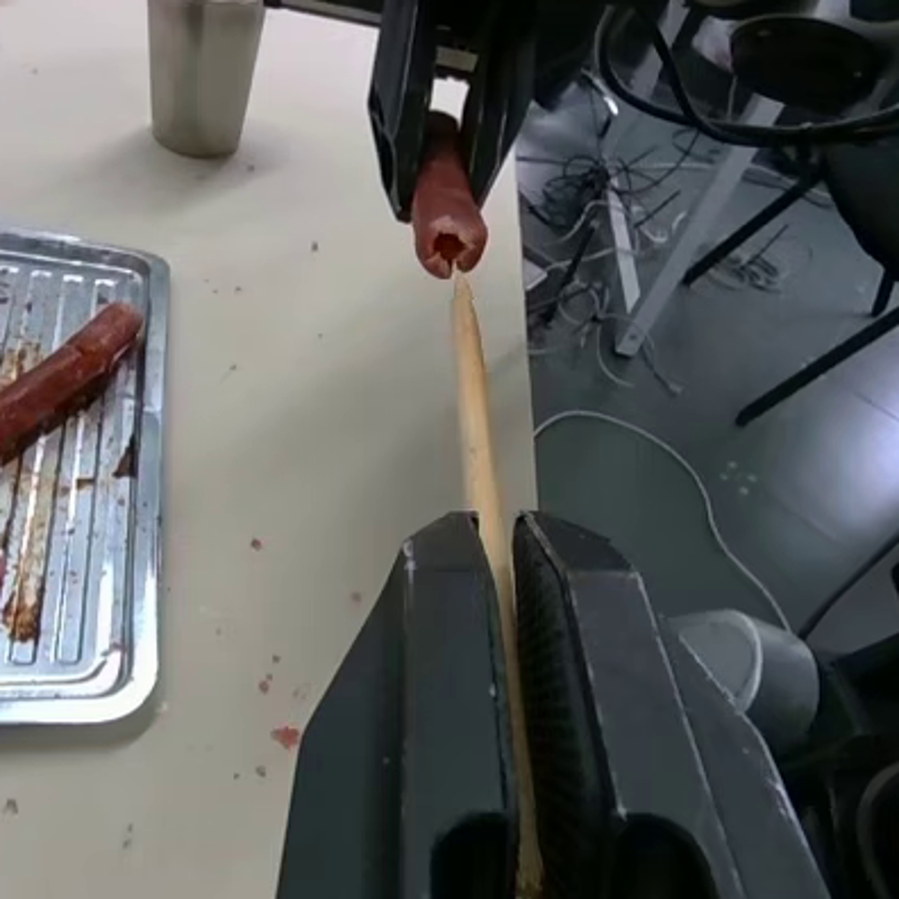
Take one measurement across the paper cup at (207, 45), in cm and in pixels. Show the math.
Actual span ≈ 5.5 cm
Edges: (148, 50), (259, 41)
Span in pixels = sqrt((259 - 148)^2 + (50 - 41)^2) = 111 px
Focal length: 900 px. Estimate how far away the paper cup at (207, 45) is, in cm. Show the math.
Depth = focal length * actual span / span in pixels = 900 * 5.5 / 111 = 44.6 cm
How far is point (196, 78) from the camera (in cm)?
43.5
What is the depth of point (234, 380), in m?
0.347
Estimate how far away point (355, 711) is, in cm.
6.9
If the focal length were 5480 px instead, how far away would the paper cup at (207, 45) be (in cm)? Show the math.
Depth = focal length * actual span / span in pixels = 5480 * 5.5 / 111 = 271.5 cm
